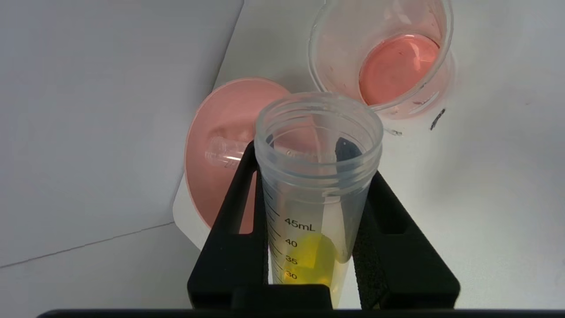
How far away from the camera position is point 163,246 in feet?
1.44

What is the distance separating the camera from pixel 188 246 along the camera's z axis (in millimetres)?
492

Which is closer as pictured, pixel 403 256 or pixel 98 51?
pixel 403 256

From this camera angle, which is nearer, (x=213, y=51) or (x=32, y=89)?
(x=32, y=89)

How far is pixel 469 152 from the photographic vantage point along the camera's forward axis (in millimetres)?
228

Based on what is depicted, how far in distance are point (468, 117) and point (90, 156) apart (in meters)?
0.35

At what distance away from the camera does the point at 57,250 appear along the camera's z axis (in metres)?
0.30

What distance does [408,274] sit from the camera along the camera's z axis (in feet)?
0.21

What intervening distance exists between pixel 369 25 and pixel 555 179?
0.621 ft

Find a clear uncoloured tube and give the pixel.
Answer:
(220, 152)

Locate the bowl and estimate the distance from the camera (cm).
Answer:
[216, 128], 29.8 cm

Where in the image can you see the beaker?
(384, 62)

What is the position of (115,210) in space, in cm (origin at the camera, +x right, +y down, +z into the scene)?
(-19.7, 6.5, 33.9)

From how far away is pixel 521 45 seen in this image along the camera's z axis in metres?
0.21

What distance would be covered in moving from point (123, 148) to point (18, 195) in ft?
0.31

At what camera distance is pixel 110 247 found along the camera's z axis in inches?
14.16

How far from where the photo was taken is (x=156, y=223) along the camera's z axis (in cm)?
40.5

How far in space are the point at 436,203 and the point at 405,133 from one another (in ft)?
0.22

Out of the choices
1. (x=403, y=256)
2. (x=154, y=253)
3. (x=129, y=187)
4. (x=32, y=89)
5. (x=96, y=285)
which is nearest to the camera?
(x=403, y=256)

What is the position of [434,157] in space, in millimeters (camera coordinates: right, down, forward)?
(132, 1, 241)
